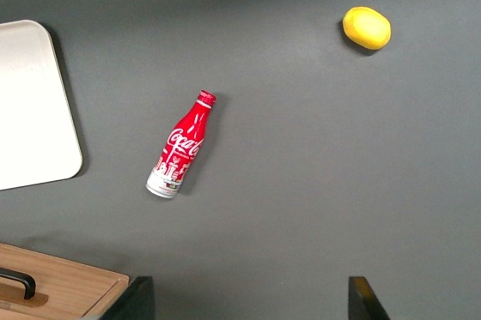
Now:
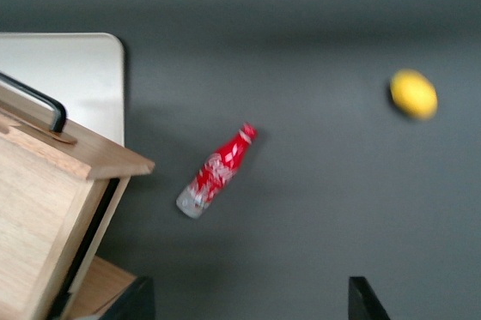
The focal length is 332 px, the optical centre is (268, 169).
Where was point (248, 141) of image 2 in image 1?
[208, 106]
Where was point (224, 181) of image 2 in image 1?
[192, 153]
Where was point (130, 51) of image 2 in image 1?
[58, 35]
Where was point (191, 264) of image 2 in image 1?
[177, 247]
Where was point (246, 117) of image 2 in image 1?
[201, 83]
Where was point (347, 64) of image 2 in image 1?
[293, 8]
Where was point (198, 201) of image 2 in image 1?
[169, 180]
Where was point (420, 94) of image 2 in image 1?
[373, 26]
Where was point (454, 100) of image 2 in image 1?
[407, 26]
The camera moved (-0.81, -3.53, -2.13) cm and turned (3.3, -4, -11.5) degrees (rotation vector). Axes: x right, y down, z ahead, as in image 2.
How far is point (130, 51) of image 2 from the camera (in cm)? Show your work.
Match in image 1: (58, 35)
Lens distortion: small
Corrected for the turn = (58, 35) rotated by (-3.3, 4, 11.5) degrees = (120, 27)
Parallax in y = 27 - 51 = -24 px
Pixels from centre = 27 - 169 = -142 px
Depth = (focal length * move down - pixels from centre * move ahead) / parallax = (332 * (-3.53) - (-142) * (-2.13)) / (-24) = (-1171.96 - 302.46) / (-24) = -1474.42 / (-24) = 61.4 cm
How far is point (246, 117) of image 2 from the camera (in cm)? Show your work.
Match in image 1: (201, 83)
Lens distortion: small
Corrected for the turn = (201, 83) rotated by (-3.3, 4, 11.5) degrees = (242, 95)
Parallax in y = 95 - 117 = -22 px
Pixels from centre = 95 - 169 = -74 px
Depth = (focal length * move down - pixels from centre * move ahead) / parallax = (332 * (-3.53) - (-74) * (-2.13)) / (-22) = (-1171.96 - 157.62) / (-22) = -1329.58 / (-22) = 60.4 cm
